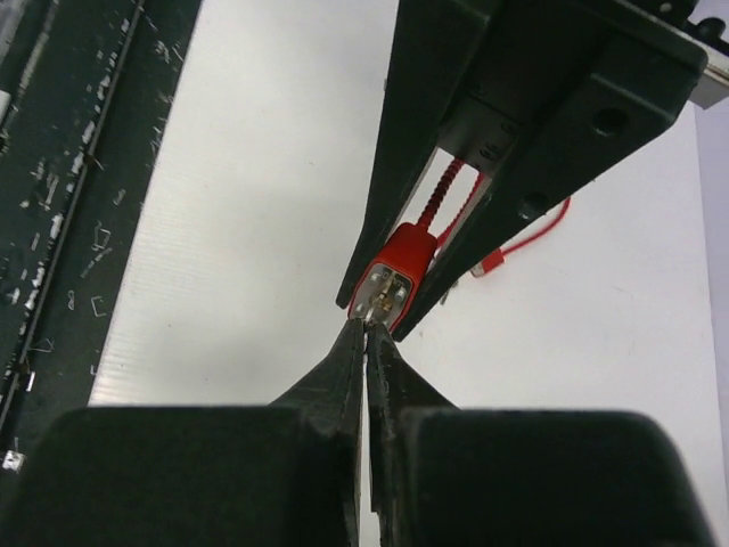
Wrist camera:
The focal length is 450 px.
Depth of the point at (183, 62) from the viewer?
34.9 centimetres
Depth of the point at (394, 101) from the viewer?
12.2 centimetres
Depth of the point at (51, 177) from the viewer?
28.8 centimetres
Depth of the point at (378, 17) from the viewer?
43.9 centimetres
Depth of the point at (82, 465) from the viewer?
3.2 centimetres
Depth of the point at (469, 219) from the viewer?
13.8 centimetres
